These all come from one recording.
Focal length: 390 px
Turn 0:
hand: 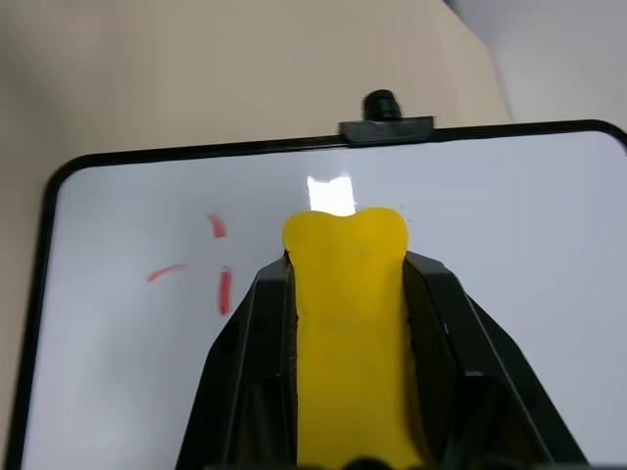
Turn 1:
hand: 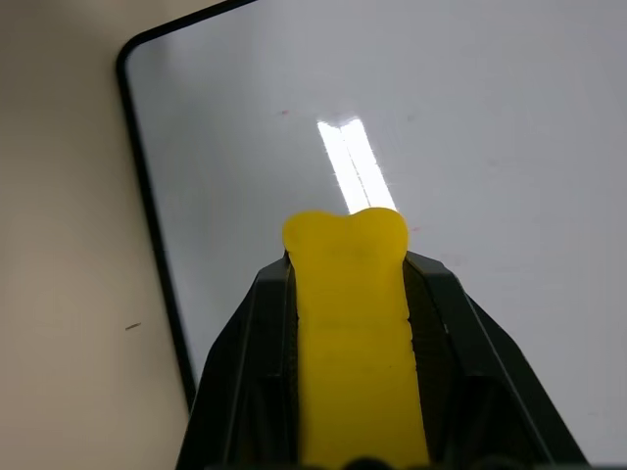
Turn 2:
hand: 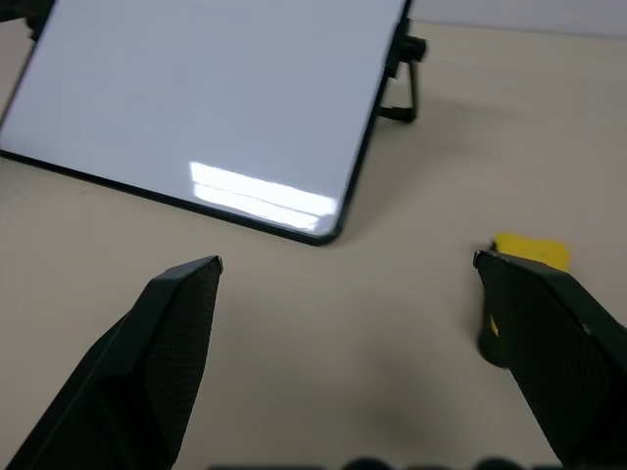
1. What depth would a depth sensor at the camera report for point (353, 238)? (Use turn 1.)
92 mm
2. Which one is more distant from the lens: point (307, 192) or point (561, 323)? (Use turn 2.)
point (307, 192)
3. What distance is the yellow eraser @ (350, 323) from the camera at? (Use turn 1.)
81 mm
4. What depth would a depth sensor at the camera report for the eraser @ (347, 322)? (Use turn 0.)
87 mm
